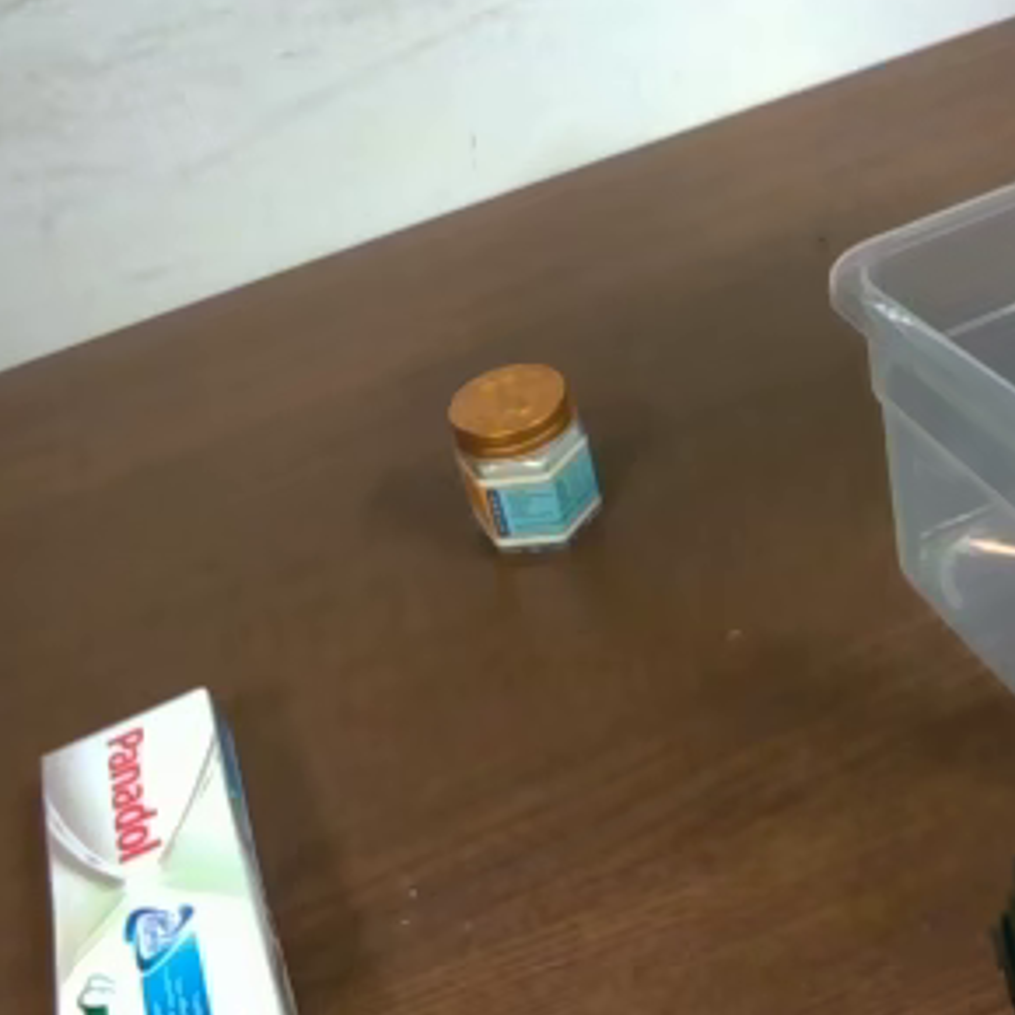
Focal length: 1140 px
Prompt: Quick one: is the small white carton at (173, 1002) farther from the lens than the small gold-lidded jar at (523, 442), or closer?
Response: closer

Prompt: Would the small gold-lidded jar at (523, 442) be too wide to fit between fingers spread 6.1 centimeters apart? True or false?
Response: false

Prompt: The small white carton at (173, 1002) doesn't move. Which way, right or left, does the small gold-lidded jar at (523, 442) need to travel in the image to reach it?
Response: left

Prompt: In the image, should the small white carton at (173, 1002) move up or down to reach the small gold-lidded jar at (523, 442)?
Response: up

